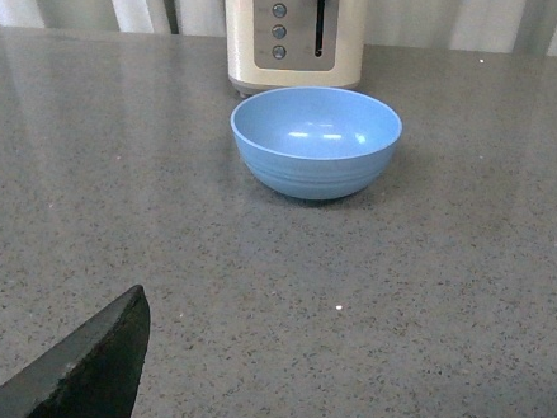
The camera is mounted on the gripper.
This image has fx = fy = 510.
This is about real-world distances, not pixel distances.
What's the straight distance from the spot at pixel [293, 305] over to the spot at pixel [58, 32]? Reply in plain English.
Around 27 inches.
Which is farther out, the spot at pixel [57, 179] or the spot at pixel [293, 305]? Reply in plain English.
It's the spot at pixel [57, 179].
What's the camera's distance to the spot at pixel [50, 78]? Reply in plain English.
Its depth is about 25 inches.
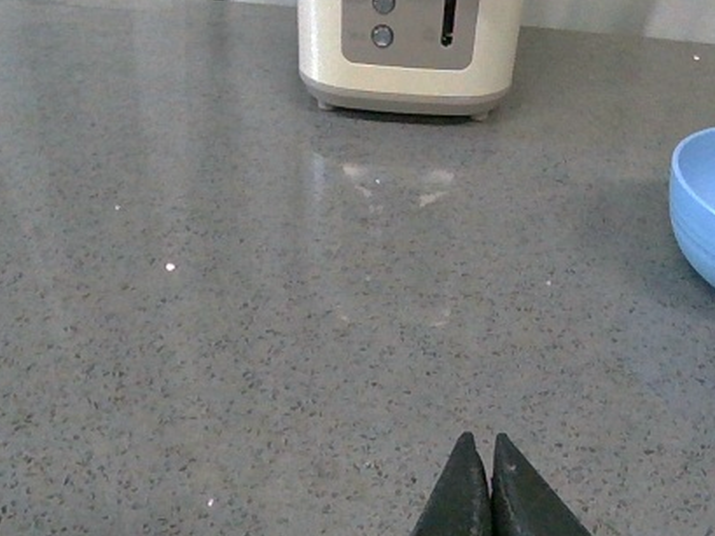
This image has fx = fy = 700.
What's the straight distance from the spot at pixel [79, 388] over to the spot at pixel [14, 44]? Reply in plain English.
Around 18 inches.
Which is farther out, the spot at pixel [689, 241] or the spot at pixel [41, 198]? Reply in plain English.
It's the spot at pixel [41, 198].
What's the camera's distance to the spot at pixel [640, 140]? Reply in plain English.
Its depth is about 21 inches.
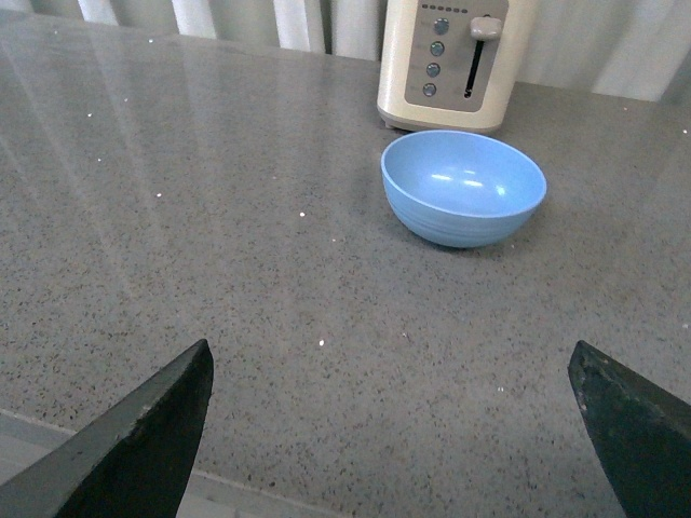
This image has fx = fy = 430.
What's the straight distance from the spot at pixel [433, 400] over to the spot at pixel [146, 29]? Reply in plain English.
Around 34 inches.
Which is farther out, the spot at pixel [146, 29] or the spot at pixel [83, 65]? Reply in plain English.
It's the spot at pixel [146, 29].
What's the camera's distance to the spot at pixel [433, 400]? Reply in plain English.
Its depth is about 10 inches.
